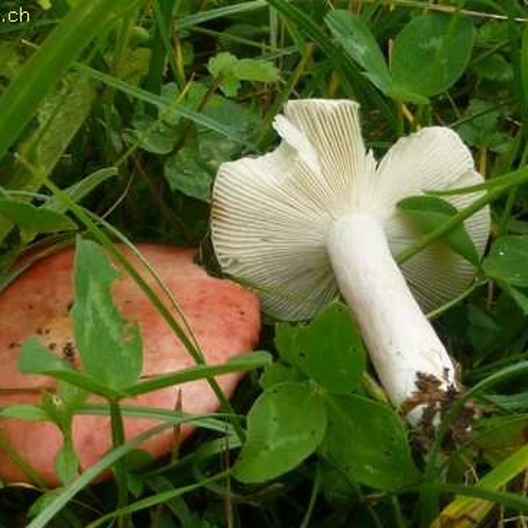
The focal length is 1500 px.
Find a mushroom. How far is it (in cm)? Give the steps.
Position in the image: (350, 239)
Endpoints: (275, 120), (457, 389)
Apparent size = √((457 − 275)² + (389 − 120)²) = 325 px
True size ≈ 9.0 cm
Depth = focal length × true size / apparent size = 1500 × 9.0 / 325 = 41.5 cm
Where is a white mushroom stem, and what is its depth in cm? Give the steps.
Position in the image: (389, 317)
Endpoints: (343, 217), (428, 402)
Apparent size = √((428 − 343)² + (402 − 217)²) = 204 px
True size ≈ 5.3 cm
Depth = focal length × true size / apparent size = 1500 × 5.3 / 204 = 39.0 cm
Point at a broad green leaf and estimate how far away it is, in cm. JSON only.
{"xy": [23, 178], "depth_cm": 41.6}
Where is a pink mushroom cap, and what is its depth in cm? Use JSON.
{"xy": [54, 329], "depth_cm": 39.1}
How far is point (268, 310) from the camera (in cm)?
41.9
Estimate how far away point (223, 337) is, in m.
0.372
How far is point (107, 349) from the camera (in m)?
0.318
